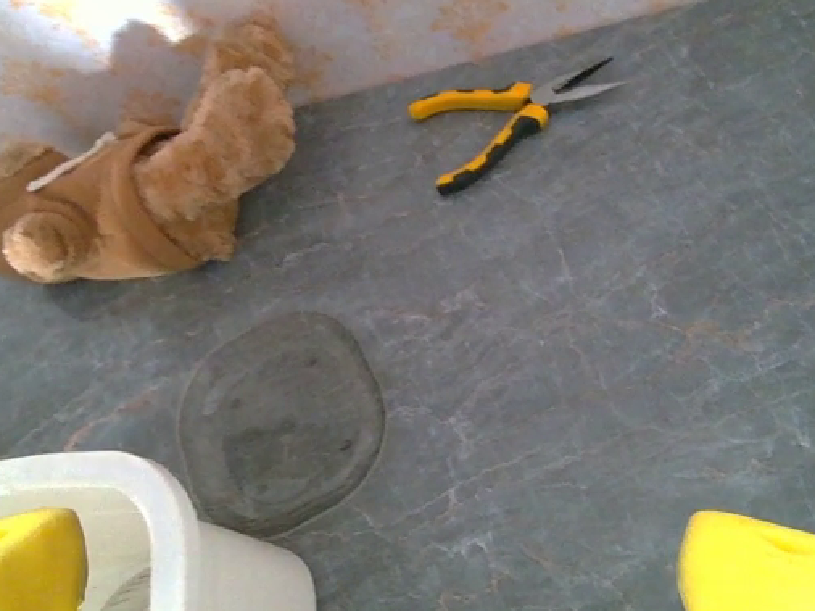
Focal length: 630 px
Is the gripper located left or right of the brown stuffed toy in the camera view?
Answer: Right.
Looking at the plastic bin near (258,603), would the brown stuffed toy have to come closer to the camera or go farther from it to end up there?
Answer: Closer.
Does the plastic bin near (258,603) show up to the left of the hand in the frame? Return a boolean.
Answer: True
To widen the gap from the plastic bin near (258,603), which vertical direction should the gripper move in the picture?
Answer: Up.
